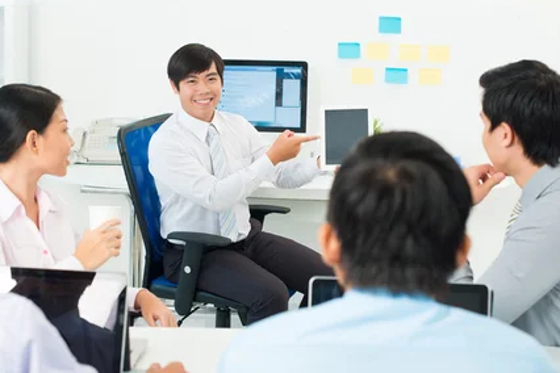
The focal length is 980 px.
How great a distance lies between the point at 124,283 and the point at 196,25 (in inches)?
113

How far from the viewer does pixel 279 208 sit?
11.9 ft

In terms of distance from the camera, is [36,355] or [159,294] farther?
[159,294]

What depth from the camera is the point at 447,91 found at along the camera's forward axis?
4.40 meters

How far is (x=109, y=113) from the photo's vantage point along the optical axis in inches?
178

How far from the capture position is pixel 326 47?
4.41m

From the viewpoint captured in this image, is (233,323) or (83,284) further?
(233,323)

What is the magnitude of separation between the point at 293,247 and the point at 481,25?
1.55 metres

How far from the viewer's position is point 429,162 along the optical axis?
3.74 ft

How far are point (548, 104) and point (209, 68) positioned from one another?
1518 mm

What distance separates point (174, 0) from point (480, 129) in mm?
1491

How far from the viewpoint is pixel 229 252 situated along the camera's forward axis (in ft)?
10.7

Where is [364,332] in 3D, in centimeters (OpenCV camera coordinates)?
(9, 16, 111)

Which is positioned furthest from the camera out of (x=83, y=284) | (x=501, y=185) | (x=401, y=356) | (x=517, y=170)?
(x=501, y=185)

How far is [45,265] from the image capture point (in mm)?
2223

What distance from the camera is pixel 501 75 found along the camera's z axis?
2.23 metres

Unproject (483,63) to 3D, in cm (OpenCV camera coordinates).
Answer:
(90, -54, 438)

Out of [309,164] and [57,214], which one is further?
[309,164]

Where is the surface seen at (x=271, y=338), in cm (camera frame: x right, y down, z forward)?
(-1, 17, 113)

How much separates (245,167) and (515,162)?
1.48 meters

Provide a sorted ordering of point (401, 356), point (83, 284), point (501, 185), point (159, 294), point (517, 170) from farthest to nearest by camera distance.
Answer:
point (501, 185) > point (159, 294) > point (517, 170) > point (83, 284) > point (401, 356)

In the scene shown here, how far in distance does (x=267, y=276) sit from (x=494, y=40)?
5.90 ft

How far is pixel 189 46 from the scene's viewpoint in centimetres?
345
